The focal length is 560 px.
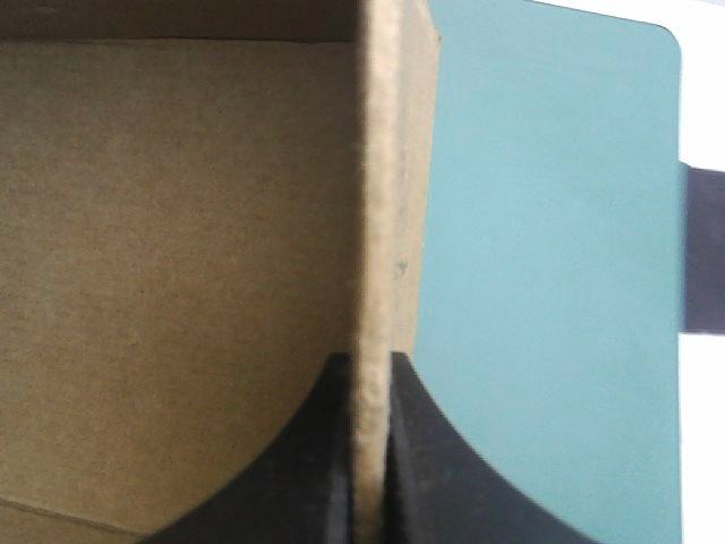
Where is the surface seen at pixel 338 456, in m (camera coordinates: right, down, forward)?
(-0.003, 0.030, 0.079)

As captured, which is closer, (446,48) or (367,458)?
(367,458)

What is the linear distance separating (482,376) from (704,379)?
5.93 inches

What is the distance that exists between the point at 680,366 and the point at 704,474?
0.068 meters

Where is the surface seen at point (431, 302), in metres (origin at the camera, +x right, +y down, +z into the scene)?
(0.046, 0.037, 0.367)

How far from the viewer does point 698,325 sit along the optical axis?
1.258ft

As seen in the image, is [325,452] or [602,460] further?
[602,460]

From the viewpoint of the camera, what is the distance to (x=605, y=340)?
37.5cm

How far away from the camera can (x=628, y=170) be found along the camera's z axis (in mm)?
399

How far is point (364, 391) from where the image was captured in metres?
0.092

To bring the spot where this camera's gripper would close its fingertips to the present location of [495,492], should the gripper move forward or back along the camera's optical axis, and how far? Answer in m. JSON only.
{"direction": "back", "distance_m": 0.051}

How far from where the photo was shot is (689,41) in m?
0.427

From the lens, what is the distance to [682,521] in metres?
0.354

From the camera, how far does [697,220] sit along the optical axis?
1.308 feet

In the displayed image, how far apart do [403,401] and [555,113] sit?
0.353m

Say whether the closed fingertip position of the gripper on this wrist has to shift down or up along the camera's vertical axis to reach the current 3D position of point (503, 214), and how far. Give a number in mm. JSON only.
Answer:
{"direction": "up", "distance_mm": 53}

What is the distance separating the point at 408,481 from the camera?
0.073 m

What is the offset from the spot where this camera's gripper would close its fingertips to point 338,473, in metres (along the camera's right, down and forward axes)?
(-0.004, -0.002, -0.048)

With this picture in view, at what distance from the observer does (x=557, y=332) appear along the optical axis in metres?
0.376

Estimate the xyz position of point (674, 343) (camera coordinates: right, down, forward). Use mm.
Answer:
(210, 66, 379)

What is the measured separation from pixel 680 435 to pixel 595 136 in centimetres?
20.8

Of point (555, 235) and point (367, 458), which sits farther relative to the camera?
point (555, 235)

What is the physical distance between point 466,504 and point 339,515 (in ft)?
0.050

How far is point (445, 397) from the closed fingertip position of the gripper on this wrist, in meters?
0.250

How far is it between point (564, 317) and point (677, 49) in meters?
0.227
